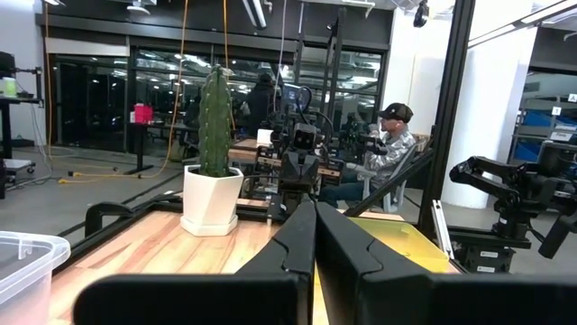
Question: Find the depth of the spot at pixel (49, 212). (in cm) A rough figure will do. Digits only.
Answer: 277

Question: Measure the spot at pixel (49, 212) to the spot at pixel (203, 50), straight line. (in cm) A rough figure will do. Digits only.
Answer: 295

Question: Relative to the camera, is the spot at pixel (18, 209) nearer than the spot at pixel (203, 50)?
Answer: Yep

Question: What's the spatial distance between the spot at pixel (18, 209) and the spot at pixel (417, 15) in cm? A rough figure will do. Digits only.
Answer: 527

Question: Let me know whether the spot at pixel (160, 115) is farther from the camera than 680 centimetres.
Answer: Nope

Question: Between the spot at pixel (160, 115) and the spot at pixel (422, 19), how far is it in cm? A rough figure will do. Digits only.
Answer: 400

